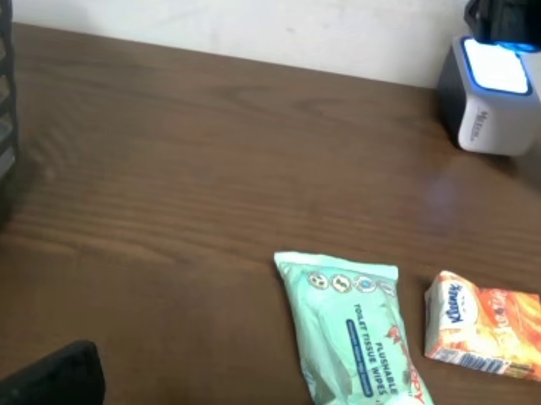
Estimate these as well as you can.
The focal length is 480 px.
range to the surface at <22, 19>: 59.1 centimetres
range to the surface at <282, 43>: 59.3 centimetres
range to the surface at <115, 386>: 25.7 centimetres
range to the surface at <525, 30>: 36.6 centimetres
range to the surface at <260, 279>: 32.4 centimetres
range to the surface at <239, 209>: 37.7 centimetres
